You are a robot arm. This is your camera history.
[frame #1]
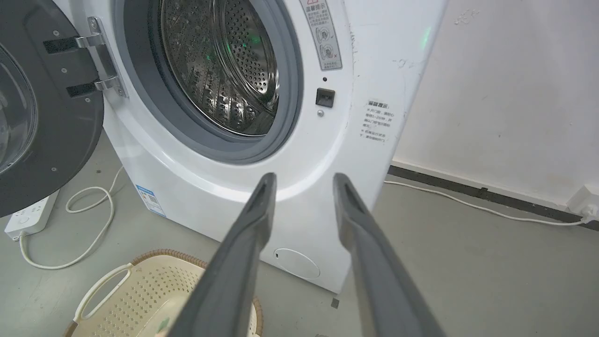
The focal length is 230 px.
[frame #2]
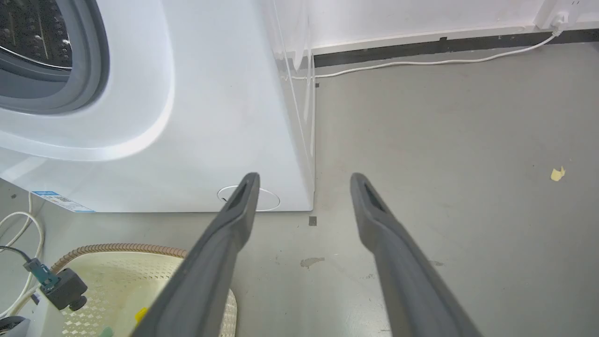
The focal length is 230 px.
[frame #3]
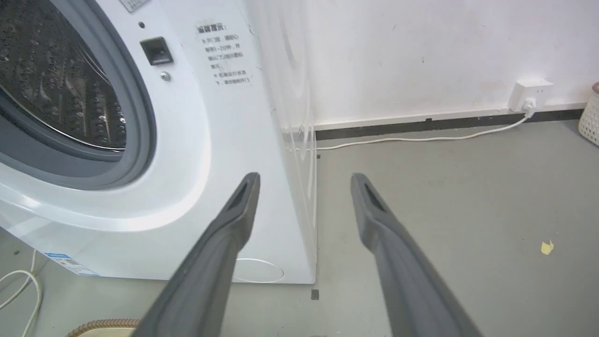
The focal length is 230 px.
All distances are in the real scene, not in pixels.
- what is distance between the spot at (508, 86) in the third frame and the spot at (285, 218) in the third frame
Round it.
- 84cm.
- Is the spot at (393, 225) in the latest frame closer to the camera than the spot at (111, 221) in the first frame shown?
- Yes.
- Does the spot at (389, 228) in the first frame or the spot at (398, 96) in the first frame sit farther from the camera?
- The spot at (389, 228) in the first frame.
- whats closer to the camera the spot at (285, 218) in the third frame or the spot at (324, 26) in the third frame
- The spot at (285, 218) in the third frame.
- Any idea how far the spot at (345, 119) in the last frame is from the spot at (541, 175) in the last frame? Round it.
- 57cm.
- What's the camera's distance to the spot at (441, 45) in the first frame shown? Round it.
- 62cm.
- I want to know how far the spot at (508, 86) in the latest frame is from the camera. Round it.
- 69cm.
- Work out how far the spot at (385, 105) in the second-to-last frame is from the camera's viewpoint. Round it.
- 63cm.
